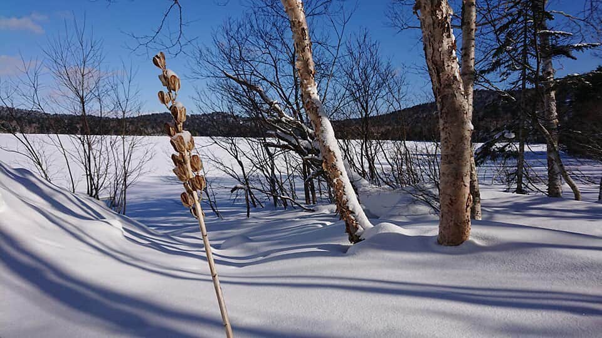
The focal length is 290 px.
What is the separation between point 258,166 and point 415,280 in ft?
26.2

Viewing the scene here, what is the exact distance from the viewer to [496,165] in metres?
10.9

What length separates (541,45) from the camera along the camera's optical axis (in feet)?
19.8

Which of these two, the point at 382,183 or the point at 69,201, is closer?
the point at 69,201

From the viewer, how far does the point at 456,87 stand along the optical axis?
181 centimetres

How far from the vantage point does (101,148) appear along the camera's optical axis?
7660 mm

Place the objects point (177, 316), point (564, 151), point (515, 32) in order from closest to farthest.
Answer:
point (177, 316) → point (515, 32) → point (564, 151)

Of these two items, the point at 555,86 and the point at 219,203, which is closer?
the point at 555,86

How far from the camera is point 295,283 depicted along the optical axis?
66.0 inches

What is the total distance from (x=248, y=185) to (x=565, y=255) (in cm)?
717

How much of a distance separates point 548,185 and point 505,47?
322 centimetres

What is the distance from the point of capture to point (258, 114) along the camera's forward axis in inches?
297

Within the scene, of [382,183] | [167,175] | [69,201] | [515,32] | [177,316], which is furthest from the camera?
[167,175]

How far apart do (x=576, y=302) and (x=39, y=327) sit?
2.21 metres

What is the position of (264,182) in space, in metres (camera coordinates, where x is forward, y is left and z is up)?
(12.41, 1.56, -0.58)

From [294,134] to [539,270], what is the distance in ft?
16.8

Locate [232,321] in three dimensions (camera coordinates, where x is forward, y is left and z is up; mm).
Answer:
(1288, 308, -685)

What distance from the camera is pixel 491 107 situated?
826 cm

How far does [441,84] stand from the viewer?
72.6 inches

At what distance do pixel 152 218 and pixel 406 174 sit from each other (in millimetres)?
7418

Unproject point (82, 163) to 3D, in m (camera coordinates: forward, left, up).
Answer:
(7.25, 5.52, 0.15)

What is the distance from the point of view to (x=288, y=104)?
6.96m

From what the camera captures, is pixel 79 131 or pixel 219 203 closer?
pixel 79 131
